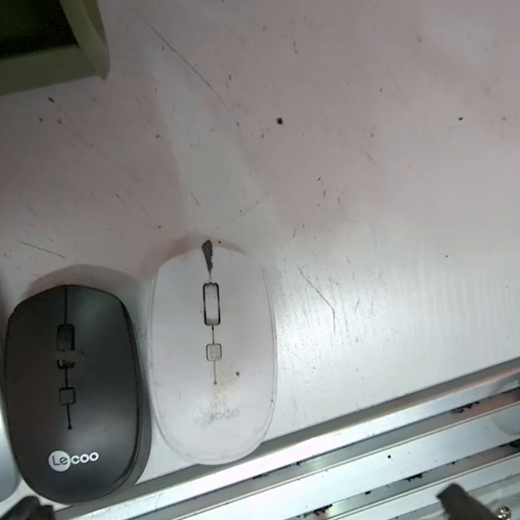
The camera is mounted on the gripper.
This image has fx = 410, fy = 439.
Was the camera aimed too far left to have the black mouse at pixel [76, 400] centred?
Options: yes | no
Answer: no
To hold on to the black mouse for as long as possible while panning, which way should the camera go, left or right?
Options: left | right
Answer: left
